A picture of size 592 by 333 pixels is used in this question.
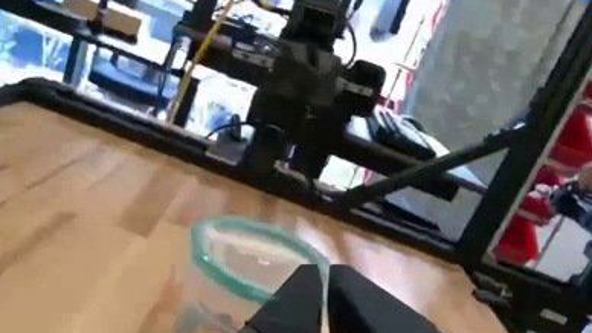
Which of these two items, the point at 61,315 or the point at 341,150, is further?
the point at 341,150

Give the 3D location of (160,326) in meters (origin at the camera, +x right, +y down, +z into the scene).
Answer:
(-0.110, 0.129, 0.388)

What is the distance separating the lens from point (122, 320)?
0.38 meters

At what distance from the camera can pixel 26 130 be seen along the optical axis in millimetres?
665

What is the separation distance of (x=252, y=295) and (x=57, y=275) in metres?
0.20

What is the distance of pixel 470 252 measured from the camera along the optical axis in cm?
83.3

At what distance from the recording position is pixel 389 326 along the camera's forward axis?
7.3 cm

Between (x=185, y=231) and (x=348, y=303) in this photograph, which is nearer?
(x=348, y=303)

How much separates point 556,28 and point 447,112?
0.54m

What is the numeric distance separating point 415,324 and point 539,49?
7.711ft

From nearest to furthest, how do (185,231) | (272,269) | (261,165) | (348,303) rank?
(348,303), (272,269), (185,231), (261,165)

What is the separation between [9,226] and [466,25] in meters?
2.07

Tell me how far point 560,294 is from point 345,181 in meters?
0.39

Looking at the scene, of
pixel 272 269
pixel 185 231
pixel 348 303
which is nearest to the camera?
pixel 348 303

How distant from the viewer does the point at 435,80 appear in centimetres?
218.7

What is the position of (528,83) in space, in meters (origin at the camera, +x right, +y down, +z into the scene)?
(0.983, -0.349, 2.163)

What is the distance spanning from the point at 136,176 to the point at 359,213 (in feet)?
1.16

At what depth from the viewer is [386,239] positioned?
79.9cm

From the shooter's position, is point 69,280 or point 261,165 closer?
point 69,280

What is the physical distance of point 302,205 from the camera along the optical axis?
2.594 feet

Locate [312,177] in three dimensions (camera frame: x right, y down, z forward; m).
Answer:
(0.025, 0.020, 0.809)

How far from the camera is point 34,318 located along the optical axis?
0.34 meters

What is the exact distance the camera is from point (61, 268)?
406 millimetres
